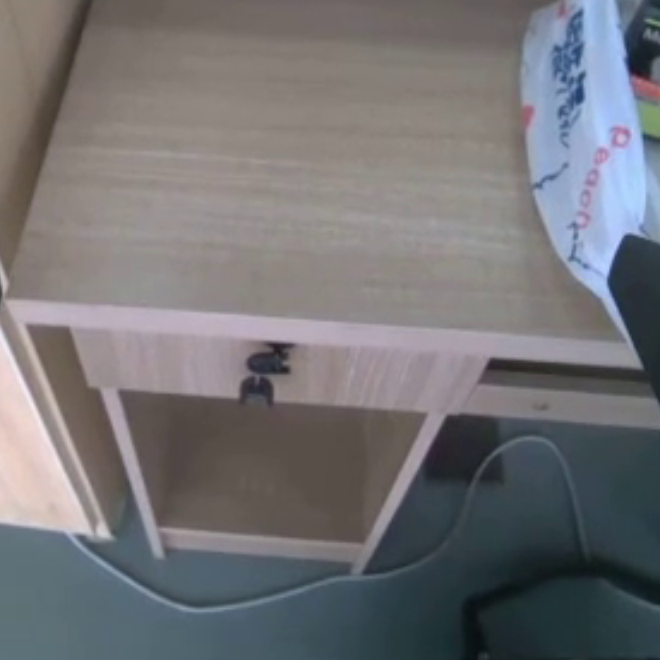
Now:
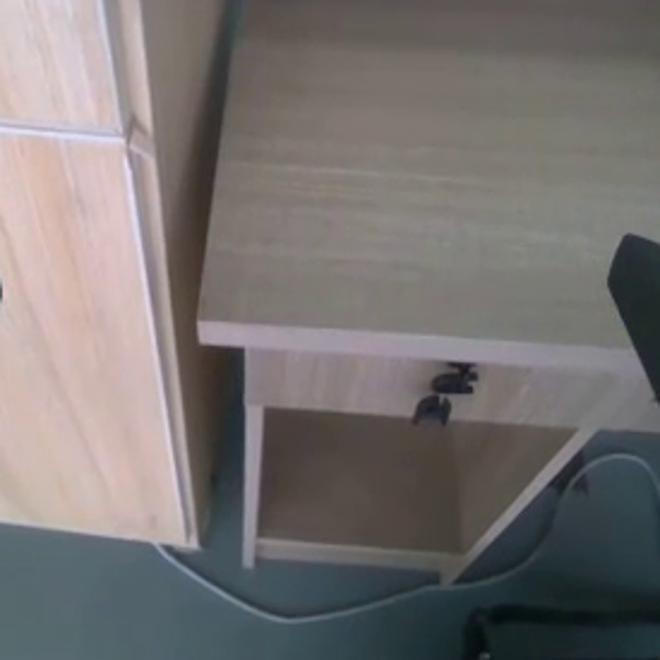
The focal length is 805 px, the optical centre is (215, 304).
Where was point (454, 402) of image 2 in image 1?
[275, 382]
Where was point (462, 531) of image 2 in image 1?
[364, 520]
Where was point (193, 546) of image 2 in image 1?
[103, 535]
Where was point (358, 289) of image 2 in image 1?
[167, 267]
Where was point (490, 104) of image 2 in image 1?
[327, 90]
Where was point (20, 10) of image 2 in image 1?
out of view
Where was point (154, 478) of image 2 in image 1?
[41, 464]
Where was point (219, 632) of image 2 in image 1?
[127, 620]
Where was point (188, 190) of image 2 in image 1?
[22, 173]
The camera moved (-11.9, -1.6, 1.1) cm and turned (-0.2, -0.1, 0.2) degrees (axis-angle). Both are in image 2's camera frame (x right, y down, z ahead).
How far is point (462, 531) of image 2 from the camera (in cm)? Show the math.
Same point in image 1: (364, 520)
Lens distortion: small
Corrected for the turn = (364, 520) rotated by (0.2, 0.1, -0.2) degrees = (366, 517)
Shift in x = 366 - 462 = -96 px
Pixels from centre = 366 - 215 = 151 px
Depth = (focal length × move right - pixels from centre × move ahead) / shift = (805 × (-11.9) - 151 × 1.1) / (-96) = (-9579.5 - 166.1) / (-96) = -9745.6 / (-96) = 101.5 cm
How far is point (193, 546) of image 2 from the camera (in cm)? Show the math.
Same point in image 1: (103, 535)
Lens distortion: small
Corrected for the turn = (103, 535) rotated by (0.2, 0.1, -0.2) degrees = (105, 532)
Shift in x = 105 - 193 = -88 px
Pixels from centre = 105 - 215 = -110 px
Depth = (focal length × move right - pixels from centre × move ahead) / shift = (805 × (-11.9) - (-110) × 1.1) / (-88) = (-9579.5 - (-121)) / (-88) = -9458.5 / (-88) = 107.5 cm
